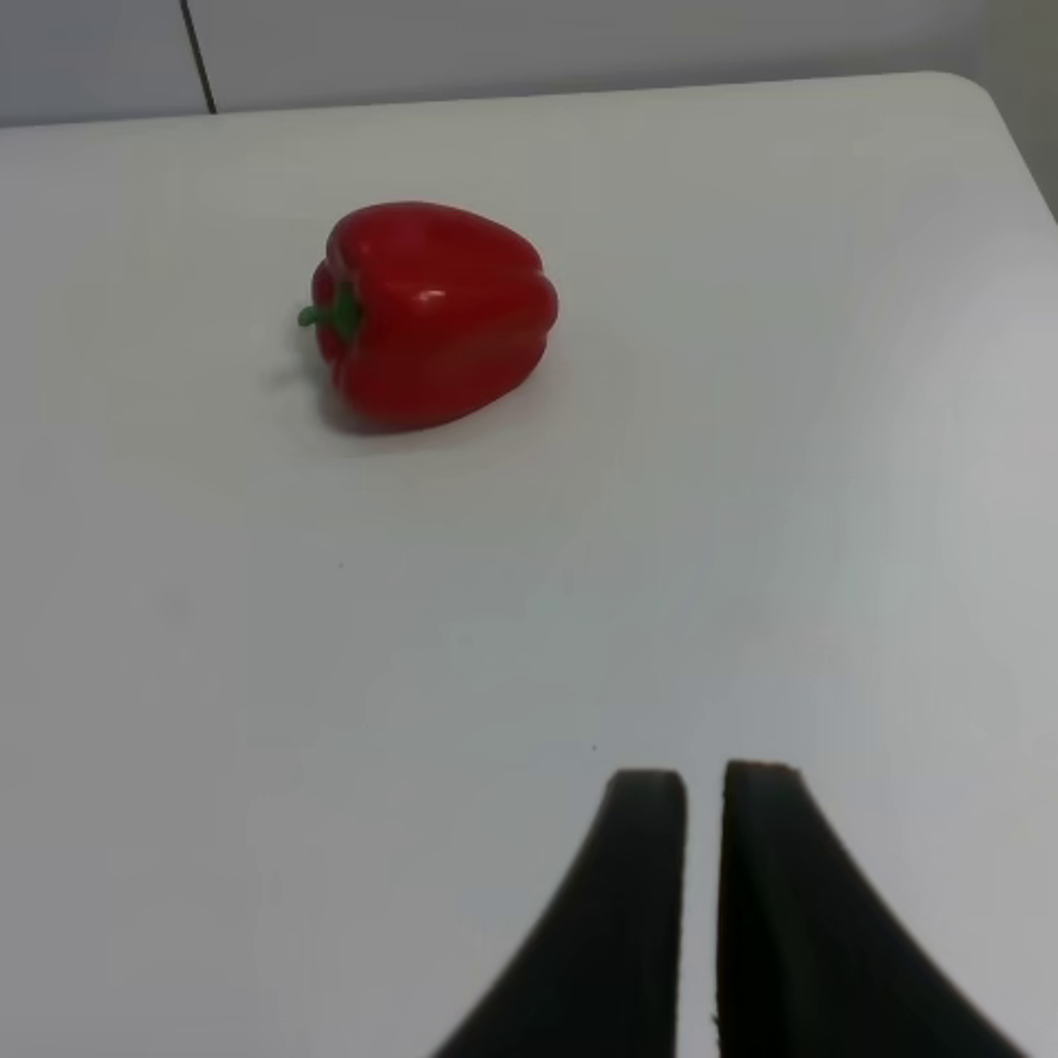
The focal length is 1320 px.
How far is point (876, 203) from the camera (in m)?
0.628
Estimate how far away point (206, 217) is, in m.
0.605
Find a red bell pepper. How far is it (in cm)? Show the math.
Location: (433, 309)
Edge pixels: (313, 276), (538, 361)
Apparent size = sqrt((538 - 313)^2 + (361 - 276)^2) = 241 px
Physical size: about 9.1 cm
Distance = focal length * physical size / apparent size = 1320 * 9.1 / 241 = 49.8 cm
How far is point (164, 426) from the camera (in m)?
0.523
